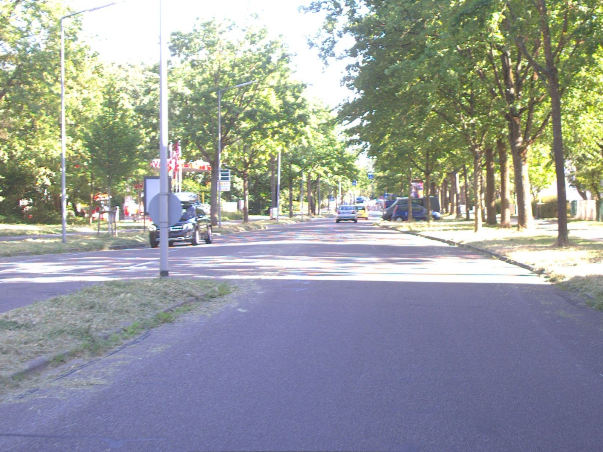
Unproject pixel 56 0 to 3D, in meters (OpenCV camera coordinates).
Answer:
(-11.03, -10.06, 57.89)

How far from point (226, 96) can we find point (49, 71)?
23.6 meters

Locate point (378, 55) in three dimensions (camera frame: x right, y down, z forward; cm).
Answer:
(317, -697, 5306)

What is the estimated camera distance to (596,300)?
64.6 ft

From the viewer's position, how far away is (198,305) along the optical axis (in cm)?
1799

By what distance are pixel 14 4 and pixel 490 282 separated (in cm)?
3422

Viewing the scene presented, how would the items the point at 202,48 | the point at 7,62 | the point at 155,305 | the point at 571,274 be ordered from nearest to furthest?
the point at 155,305, the point at 571,274, the point at 7,62, the point at 202,48

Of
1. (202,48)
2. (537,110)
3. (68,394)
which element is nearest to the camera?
(68,394)

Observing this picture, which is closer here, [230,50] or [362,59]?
[362,59]

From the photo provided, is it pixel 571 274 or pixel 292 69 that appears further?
pixel 292 69

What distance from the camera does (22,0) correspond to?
195 ft

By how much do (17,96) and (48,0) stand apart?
20.1 ft

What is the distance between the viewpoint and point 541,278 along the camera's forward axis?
25.6m

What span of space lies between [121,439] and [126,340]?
17.9ft

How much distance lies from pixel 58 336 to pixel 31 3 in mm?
42575

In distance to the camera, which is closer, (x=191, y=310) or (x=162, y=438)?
(x=162, y=438)

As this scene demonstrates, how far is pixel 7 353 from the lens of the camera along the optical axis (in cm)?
1179

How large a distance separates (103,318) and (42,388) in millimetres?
4681

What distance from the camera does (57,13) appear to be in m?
54.4

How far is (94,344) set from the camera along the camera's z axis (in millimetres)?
12855

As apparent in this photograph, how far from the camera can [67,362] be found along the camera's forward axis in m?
12.0

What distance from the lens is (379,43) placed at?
172 ft

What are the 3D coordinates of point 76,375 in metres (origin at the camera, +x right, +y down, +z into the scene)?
(-1.96, 1.29, 11.20)
